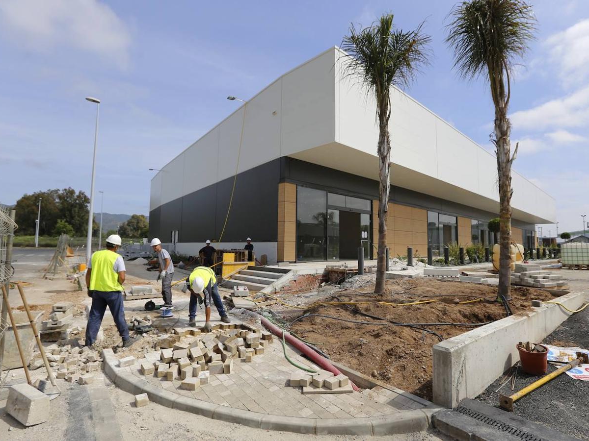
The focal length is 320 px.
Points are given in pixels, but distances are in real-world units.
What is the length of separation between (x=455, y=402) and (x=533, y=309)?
3.20 meters

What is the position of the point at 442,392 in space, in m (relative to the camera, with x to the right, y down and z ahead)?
(1.58, 1.83, 3.38)

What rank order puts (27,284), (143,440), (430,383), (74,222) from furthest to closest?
1. (74,222)
2. (27,284)
3. (430,383)
4. (143,440)

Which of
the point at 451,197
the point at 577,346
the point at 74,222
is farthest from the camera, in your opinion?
the point at 74,222

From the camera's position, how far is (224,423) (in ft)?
10.8

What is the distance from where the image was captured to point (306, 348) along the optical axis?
5224mm

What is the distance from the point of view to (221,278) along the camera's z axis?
43.8 feet

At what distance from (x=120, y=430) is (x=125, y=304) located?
6568 mm

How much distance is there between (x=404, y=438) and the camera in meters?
3.03

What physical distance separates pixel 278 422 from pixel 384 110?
691 cm

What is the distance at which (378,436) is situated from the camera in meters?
3.06

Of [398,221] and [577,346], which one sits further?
[398,221]

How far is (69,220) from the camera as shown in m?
66.1

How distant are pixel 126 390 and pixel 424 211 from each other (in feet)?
77.6

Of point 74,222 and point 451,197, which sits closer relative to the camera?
point 451,197

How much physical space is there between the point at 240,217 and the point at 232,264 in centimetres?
496

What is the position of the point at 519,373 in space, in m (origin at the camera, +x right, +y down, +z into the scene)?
(3.03, 2.06, 4.25)

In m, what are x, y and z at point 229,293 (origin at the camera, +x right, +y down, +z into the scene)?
(-2.17, 2.47, 10.85)

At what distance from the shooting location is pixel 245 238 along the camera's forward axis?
58.2 ft

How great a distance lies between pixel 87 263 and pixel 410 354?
18134mm

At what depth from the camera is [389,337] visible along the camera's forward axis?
517 cm

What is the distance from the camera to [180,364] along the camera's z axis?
4.25m

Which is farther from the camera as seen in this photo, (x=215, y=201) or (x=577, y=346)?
(x=215, y=201)
